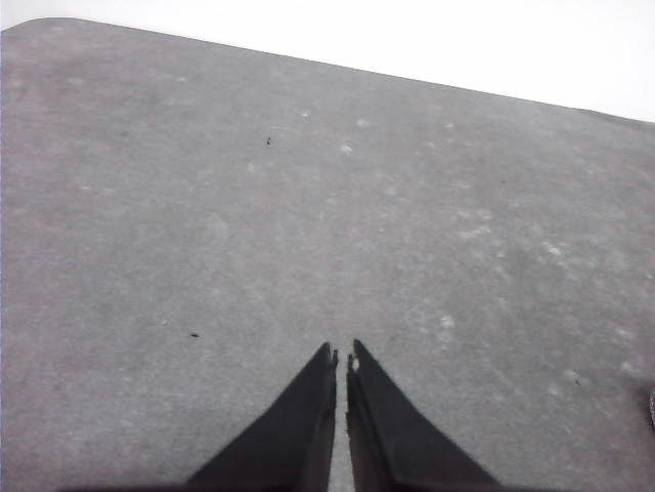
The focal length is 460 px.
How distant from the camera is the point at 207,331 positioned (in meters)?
0.257

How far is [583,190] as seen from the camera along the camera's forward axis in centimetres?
49.4

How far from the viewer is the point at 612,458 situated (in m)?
0.238

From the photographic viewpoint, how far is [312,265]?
317 mm

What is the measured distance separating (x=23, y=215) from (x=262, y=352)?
19.1 cm

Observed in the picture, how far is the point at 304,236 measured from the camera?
0.344 meters

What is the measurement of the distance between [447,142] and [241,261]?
321 millimetres

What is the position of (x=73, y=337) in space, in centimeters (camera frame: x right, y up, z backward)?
(-13.7, -4.7, -23.9)

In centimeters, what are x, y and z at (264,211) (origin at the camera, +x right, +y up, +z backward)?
(-5.9, 2.6, -35.9)

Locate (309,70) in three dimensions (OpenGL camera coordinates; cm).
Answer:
(-4.3, 24.4, -65.2)

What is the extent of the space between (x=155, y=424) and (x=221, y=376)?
0.123 ft

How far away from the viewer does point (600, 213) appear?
45.5cm

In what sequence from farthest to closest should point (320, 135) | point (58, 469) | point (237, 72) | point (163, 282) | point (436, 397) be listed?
point (237, 72) → point (320, 135) → point (163, 282) → point (436, 397) → point (58, 469)

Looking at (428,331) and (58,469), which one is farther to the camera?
(428,331)

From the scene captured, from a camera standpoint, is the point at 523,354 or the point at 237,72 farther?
the point at 237,72

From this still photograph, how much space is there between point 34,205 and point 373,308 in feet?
0.782

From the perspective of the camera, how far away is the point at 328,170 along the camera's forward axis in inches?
16.93

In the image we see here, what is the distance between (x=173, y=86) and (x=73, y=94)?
102 millimetres

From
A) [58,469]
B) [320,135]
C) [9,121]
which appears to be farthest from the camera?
[320,135]

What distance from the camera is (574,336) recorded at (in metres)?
0.307

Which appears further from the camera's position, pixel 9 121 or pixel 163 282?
pixel 9 121

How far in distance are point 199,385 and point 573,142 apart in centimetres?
56.2

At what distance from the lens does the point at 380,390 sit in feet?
0.319
